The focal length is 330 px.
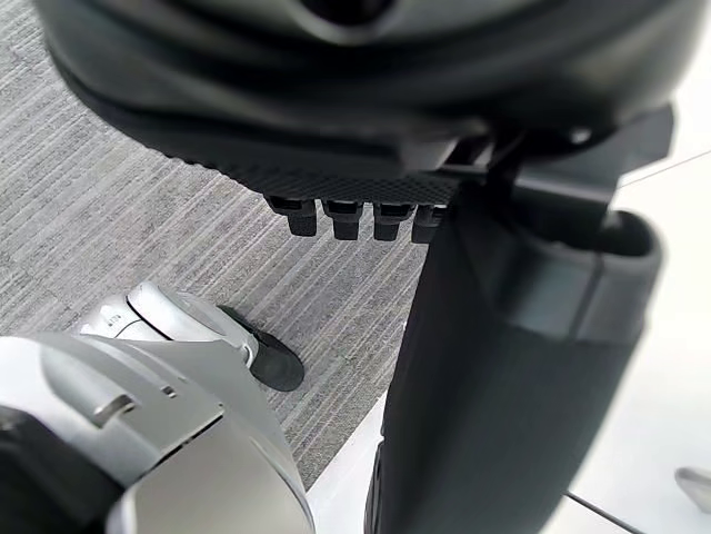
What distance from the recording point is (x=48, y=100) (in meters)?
0.53

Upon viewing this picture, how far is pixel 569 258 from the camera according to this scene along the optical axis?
4.0 centimetres

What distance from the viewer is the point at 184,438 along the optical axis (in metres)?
0.10

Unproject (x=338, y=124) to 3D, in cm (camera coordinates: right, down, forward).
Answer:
(-0.4, -2.2, 4.6)

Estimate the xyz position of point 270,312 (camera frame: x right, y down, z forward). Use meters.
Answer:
(-0.175, 0.050, 0.582)

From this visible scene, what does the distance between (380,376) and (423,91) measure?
23.87 inches

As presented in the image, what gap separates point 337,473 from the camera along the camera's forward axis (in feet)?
1.76

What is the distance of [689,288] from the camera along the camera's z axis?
0.27m

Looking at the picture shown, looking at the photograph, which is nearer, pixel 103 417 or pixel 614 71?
pixel 614 71

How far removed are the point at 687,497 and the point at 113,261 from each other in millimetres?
702

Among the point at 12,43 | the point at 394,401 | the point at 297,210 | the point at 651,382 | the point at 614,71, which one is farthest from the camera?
the point at 12,43

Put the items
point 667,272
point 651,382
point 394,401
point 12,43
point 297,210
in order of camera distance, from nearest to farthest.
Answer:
point 394,401 → point 297,210 → point 651,382 → point 667,272 → point 12,43

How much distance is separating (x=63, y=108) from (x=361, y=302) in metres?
0.59

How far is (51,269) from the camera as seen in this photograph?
1.680 feet

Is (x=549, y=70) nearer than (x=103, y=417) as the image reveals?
Yes

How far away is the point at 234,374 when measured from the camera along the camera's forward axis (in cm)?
18.4

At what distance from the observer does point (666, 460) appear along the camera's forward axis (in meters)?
0.20

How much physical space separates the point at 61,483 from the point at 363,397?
1.873ft

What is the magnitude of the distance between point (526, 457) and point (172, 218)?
0.64 m

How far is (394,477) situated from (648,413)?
0.26m

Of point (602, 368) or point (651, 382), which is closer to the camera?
point (602, 368)

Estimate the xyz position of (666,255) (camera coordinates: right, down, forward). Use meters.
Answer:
(0.284, -0.027, 0.317)

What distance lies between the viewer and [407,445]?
0.189 feet
